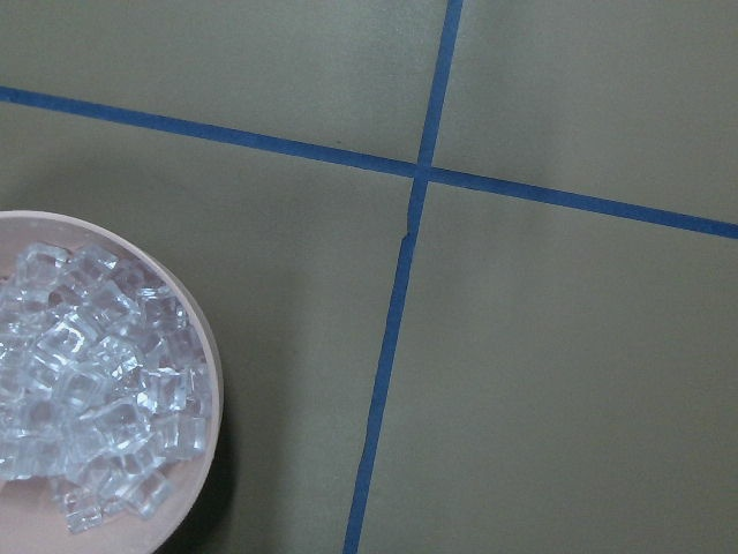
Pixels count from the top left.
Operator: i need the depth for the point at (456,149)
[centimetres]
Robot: roughly 37.0 centimetres
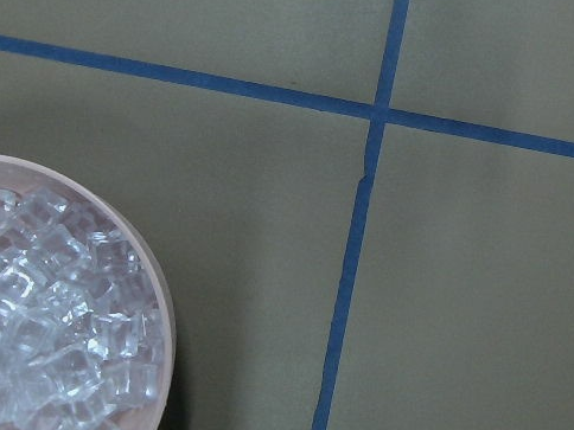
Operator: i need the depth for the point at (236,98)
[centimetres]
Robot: roughly 37.4 centimetres
